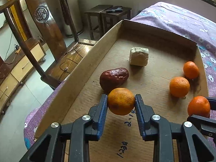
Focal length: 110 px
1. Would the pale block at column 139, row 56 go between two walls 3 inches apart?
Yes
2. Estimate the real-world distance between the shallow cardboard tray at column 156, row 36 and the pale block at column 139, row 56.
4.4 inches
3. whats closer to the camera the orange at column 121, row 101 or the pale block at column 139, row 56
The orange
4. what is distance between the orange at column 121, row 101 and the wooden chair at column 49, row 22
24.2 inches
